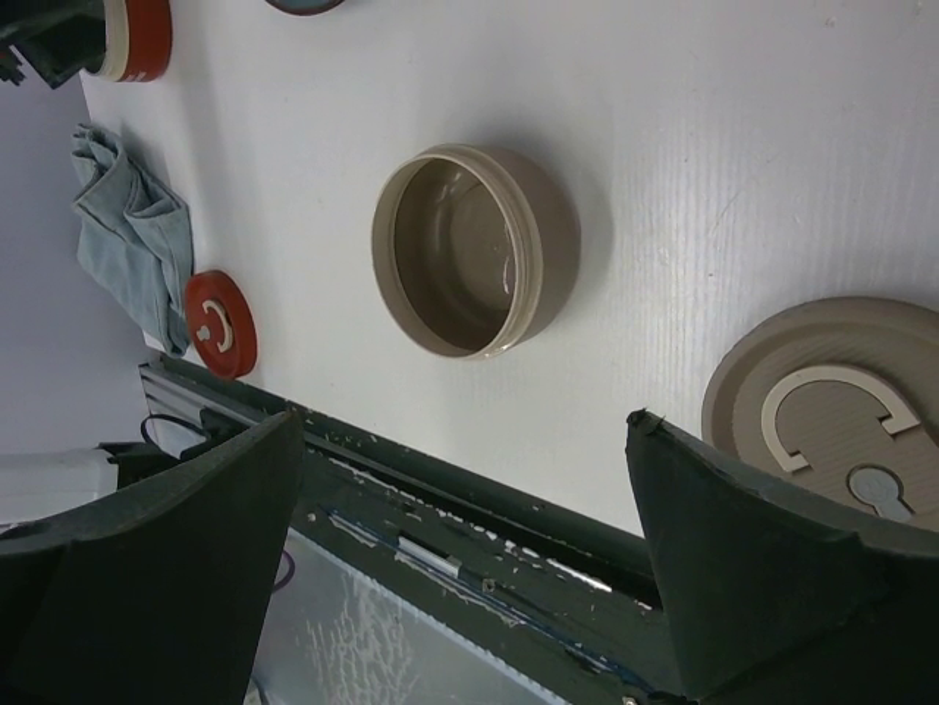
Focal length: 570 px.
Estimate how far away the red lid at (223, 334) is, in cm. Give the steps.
Real span ≈ 10.9 cm
Edge pixels: (203, 274), (237, 376)
Span in the image = sqrt((237 - 203)^2 + (376 - 274)^2) = 108 px
Depth = focal length * real span / span in the image = 570 * 10.9 / 108 = 57.5 cm
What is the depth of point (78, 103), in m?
0.727
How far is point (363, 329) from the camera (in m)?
0.452
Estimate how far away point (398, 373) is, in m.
0.437
